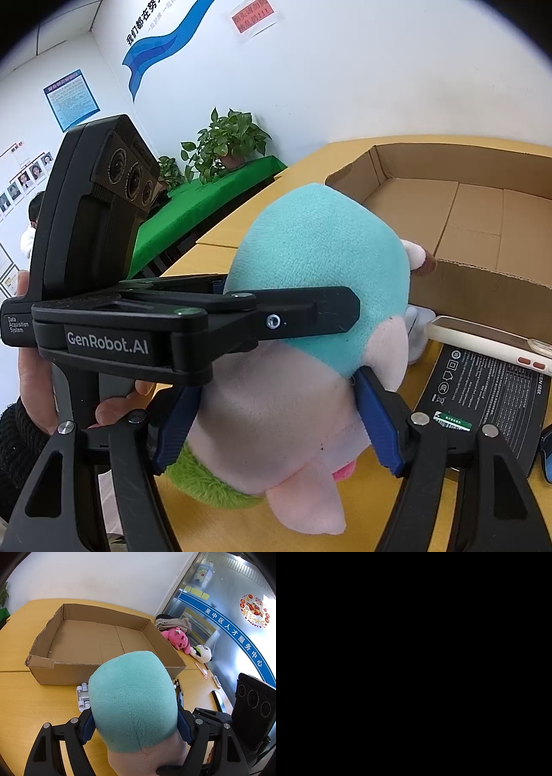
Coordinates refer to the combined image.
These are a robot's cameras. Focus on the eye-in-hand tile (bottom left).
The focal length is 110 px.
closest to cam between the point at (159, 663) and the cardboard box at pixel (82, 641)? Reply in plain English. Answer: The point at (159, 663) and the cardboard box at pixel (82, 641) differ in depth, and the closer of them is the point at (159, 663).
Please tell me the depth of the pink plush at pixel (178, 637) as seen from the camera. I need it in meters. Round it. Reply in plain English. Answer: The distance from the camera to the pink plush at pixel (178, 637) is 0.59 meters.
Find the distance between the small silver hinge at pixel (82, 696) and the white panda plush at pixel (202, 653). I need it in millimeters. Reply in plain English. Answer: The small silver hinge at pixel (82, 696) and the white panda plush at pixel (202, 653) sit about 746 millimeters from each other.
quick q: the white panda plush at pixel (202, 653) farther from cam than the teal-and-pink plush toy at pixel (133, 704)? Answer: yes
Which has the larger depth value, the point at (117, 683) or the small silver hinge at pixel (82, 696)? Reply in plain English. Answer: For the point at (117, 683) versus the small silver hinge at pixel (82, 696), the deeper object is the small silver hinge at pixel (82, 696).
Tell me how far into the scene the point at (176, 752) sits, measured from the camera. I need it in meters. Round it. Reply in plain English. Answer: The distance from the camera to the point at (176, 752) is 0.08 meters.
